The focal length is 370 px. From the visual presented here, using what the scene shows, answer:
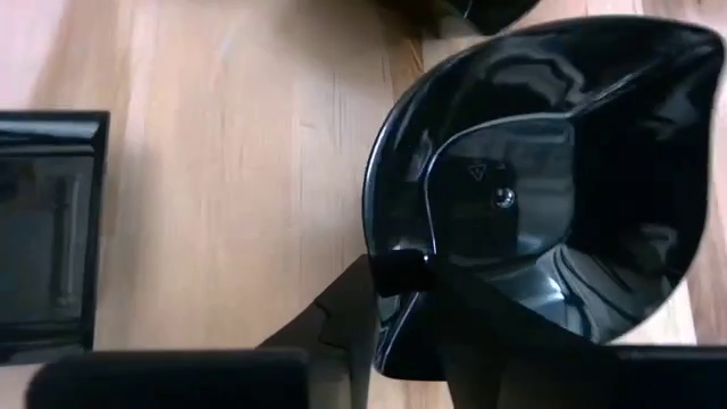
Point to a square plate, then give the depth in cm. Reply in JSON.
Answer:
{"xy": [47, 227], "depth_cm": 9.5}

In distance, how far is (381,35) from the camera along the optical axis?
124 mm

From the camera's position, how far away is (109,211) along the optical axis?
0.105 meters

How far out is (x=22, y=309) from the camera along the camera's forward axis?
0.091 meters

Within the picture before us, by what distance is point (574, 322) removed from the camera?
0.107 meters

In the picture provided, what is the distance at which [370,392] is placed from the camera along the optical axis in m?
0.105

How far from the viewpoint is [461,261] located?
11.1 cm

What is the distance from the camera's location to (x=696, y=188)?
103mm

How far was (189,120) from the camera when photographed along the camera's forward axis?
0.112 metres

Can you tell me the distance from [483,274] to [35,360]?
0.119 metres

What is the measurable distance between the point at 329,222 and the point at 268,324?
3.4 cm

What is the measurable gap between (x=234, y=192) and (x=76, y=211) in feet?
0.132

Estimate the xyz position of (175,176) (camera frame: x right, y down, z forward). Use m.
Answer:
(-0.058, -0.008, 0.109)

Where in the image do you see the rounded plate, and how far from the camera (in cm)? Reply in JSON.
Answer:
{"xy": [545, 170], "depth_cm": 11.7}

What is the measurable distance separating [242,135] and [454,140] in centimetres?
6.5

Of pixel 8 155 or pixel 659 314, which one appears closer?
pixel 8 155

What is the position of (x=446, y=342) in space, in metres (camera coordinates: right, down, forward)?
(0.018, 0.032, 0.085)
